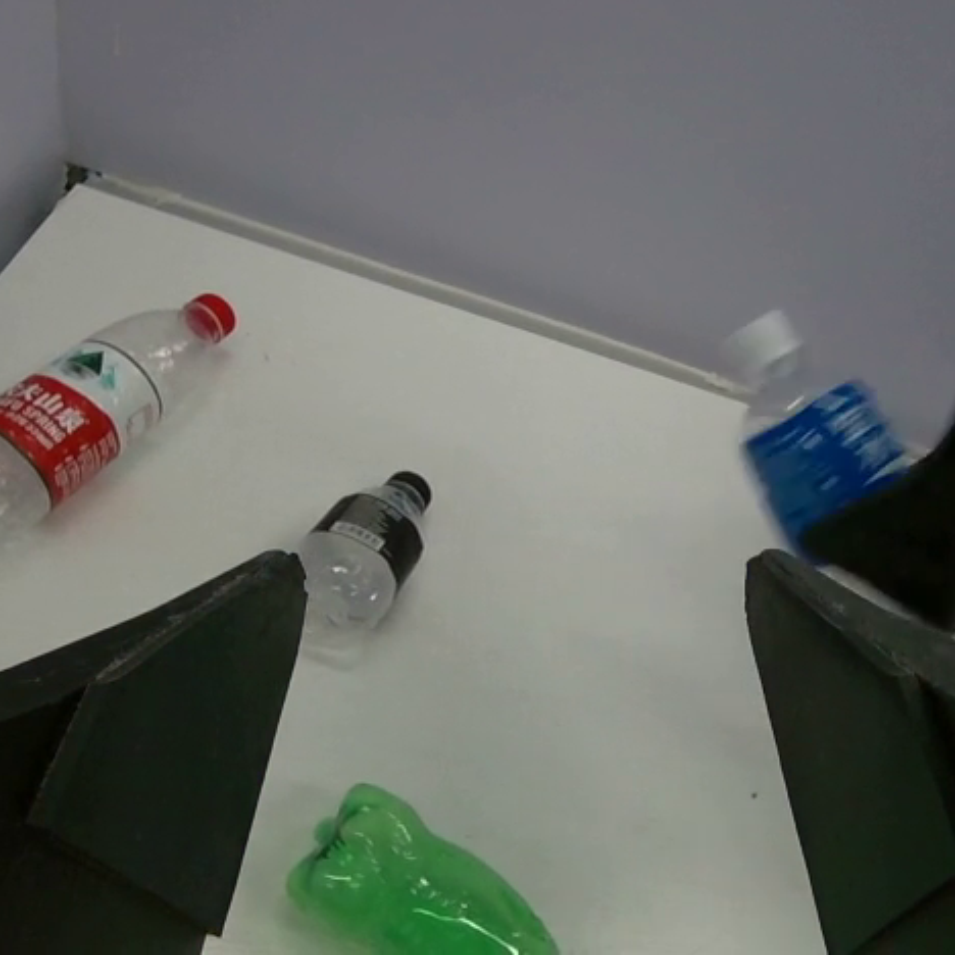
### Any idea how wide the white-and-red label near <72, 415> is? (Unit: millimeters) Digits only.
57

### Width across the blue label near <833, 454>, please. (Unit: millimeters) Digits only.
58

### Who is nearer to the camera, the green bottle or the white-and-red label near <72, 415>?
green bottle

